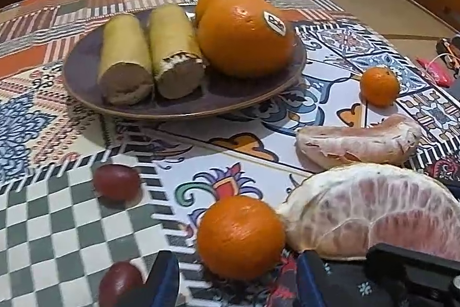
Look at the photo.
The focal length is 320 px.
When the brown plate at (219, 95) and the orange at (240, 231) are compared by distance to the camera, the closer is the orange.
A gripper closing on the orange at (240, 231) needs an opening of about 3.5cm.
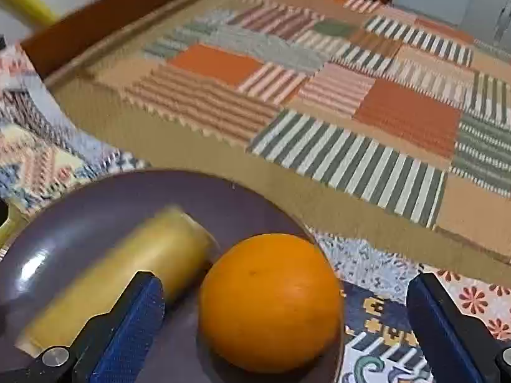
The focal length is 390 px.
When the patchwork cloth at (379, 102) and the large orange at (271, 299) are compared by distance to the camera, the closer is the large orange.
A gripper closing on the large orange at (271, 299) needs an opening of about 6.0cm.
